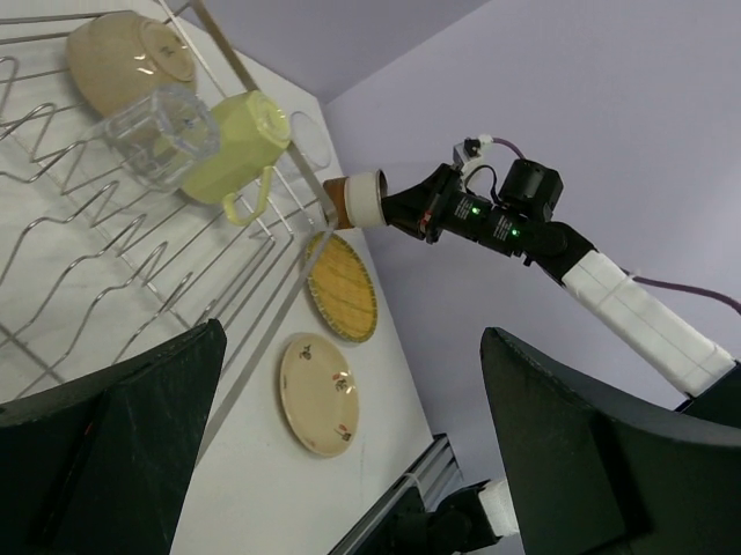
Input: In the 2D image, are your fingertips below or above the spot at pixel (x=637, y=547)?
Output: above
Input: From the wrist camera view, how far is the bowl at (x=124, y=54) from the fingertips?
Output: 37 centimeters
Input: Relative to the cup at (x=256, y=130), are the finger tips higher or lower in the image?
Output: lower
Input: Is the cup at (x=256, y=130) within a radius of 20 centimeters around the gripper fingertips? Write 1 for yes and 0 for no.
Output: 0
